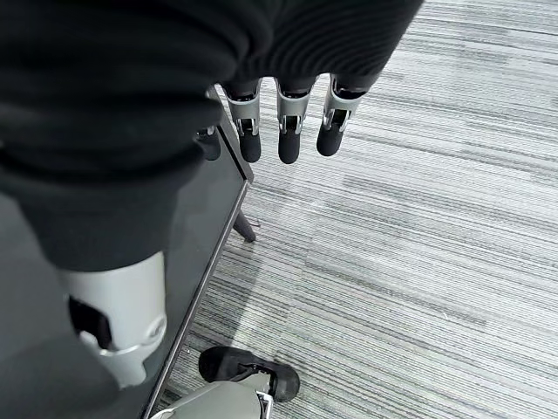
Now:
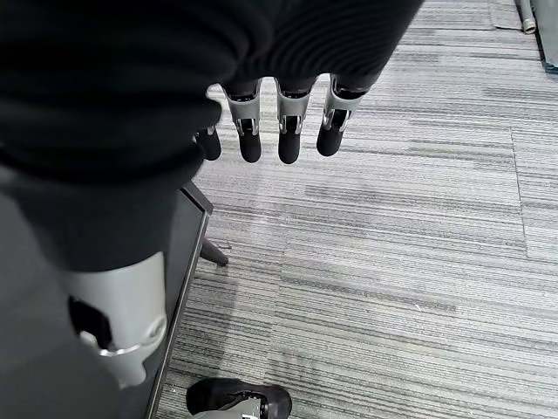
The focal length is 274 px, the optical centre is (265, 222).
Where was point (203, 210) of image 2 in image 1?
[244, 178]
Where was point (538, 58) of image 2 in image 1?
out of view
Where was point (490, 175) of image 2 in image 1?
[546, 190]
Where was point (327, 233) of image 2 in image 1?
[359, 226]
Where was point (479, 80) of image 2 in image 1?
[549, 89]
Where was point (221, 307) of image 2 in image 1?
[242, 281]
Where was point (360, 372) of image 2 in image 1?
[373, 369]
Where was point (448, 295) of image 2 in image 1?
[480, 309]
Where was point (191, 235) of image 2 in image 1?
[228, 202]
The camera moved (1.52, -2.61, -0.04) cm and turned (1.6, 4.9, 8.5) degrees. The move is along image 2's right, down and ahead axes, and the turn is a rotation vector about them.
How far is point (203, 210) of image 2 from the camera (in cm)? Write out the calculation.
In image 1: (244, 178)
Lens distortion: small
Without the rotation = (244, 178) rotated by (-1.6, -4.9, -8.5) degrees = (215, 191)
Shift in y = 191 - 210 = -19 px
Pixels from centre = 191 - 222 = -31 px
Depth = (focal length * move down - pixels from centre * move ahead) / shift = (274 * (-2.61) - (-31) * (-0.04)) / (-19) = (-715.14 - 1.24) / (-19) = -716.38 / (-19) = 37.7 cm
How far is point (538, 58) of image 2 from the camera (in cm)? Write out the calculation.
In image 1: out of view, so can't triangulate
Depth by eye: about 66.6 cm
